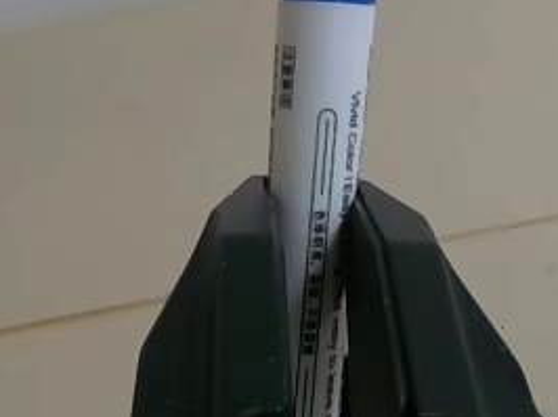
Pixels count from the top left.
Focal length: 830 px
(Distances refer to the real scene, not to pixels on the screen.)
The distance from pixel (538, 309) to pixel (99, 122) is 36.3 centimetres.
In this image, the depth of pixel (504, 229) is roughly 42.2 centimetres.
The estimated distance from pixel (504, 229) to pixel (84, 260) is 23.0 centimetres.
